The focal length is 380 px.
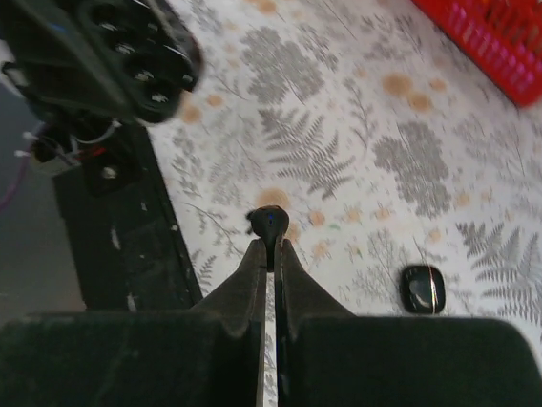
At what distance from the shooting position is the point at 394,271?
1.359ft

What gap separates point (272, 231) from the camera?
14.3 centimetres

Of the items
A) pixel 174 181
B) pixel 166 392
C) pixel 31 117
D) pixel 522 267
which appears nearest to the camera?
pixel 166 392

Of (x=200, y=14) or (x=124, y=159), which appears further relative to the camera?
(x=200, y=14)

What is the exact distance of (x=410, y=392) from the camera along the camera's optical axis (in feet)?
0.100

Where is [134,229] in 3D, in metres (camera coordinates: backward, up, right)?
(-0.463, -0.032, -0.168)

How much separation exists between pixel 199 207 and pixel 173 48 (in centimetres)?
31.0

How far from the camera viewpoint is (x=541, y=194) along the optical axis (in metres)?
0.430

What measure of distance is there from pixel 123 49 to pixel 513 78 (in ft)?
1.537

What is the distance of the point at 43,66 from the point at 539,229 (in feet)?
1.604

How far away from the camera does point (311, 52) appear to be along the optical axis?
537 mm

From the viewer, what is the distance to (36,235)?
1.548ft

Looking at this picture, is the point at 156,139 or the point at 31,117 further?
the point at 31,117

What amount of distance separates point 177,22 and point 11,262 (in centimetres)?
43.3

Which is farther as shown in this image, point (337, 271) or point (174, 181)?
point (174, 181)

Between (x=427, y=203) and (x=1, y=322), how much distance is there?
517 mm

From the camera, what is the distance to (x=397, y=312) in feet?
1.307

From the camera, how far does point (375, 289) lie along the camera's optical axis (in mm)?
410

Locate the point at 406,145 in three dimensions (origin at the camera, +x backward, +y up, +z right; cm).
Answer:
(-46.9, 7.3, 17.2)

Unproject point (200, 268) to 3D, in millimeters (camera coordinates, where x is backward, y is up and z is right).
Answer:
(-435, -75, -81)

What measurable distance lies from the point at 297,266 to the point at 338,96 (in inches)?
17.09

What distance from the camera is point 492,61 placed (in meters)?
0.469

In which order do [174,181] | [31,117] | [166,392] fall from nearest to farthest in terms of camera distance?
1. [166,392]
2. [174,181]
3. [31,117]
